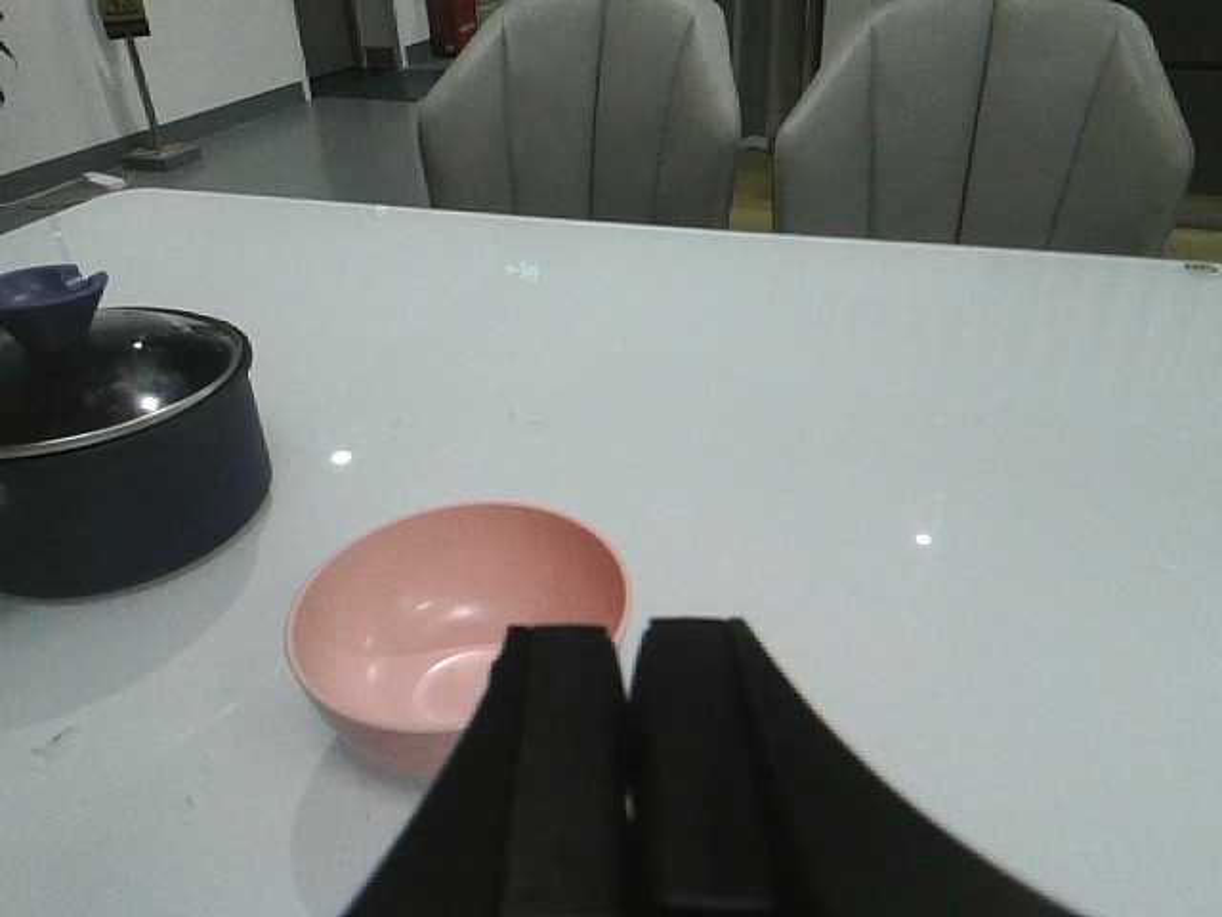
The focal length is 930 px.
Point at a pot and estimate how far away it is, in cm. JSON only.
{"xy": [134, 449], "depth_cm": 43.5}
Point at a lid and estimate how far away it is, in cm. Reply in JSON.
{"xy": [146, 363], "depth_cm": 47.4}
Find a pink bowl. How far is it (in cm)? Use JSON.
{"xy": [396, 625], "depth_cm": 39.9}
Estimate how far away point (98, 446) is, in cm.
42.6
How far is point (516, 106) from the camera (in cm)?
128.6
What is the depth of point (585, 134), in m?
1.30
